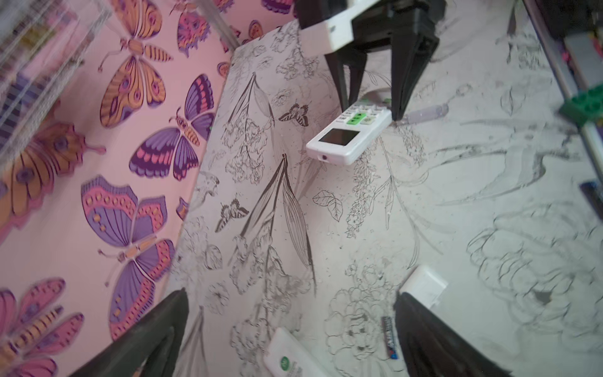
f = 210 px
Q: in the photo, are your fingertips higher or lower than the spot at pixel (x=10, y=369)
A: higher
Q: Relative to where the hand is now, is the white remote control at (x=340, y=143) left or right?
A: right
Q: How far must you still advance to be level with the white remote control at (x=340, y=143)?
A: about 13.9 centimeters
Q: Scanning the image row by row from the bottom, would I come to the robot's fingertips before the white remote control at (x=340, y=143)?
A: yes
